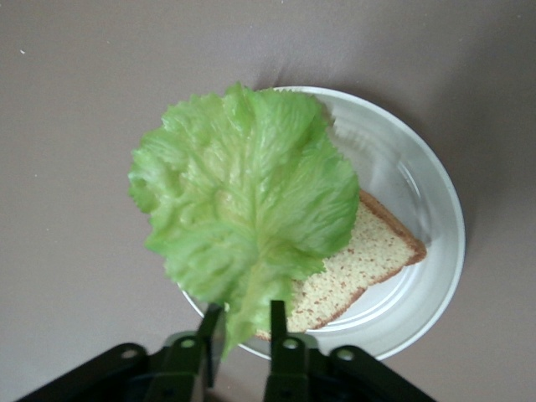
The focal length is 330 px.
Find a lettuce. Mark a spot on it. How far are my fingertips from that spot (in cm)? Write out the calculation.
Where the fingertips would meet: pixel (248, 320), depth ≈ 16.4 cm
Lettuce: pixel (247, 202), depth ≈ 15.3 cm
Forward = object depth − fingertip depth = 15.3 − 16.4 = -1.1 cm
Right of the fingertips ≈ 0.0 cm
Down from the fingertips ≈ -6.0 cm
Distance = √(forward² + right² + down²) = √((-1.1)² + 0.0² + (-6.0)²) = 6.1 cm
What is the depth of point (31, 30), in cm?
24.8
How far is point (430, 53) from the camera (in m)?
0.180
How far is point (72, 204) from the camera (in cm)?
29.5
